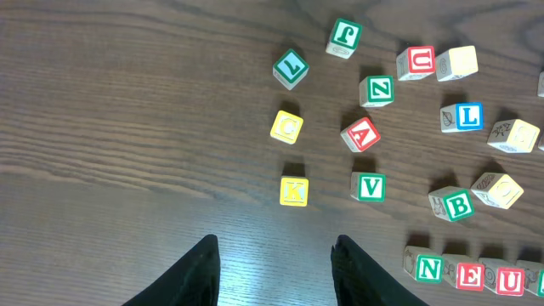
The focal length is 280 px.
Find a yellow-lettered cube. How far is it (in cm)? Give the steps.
Location: (287, 123)
Edge pixels: (281, 141), (291, 114)
Size in the image = √((291 − 281)² + (141 − 114)²) = 29 px
Physical size ≈ 3.2 cm
Depth = focal length × physical size ÷ size in the image = 280 × 3.2 ÷ 29 = 30.9 cm
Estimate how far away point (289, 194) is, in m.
0.306
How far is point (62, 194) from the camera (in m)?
0.335
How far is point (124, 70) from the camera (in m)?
0.338
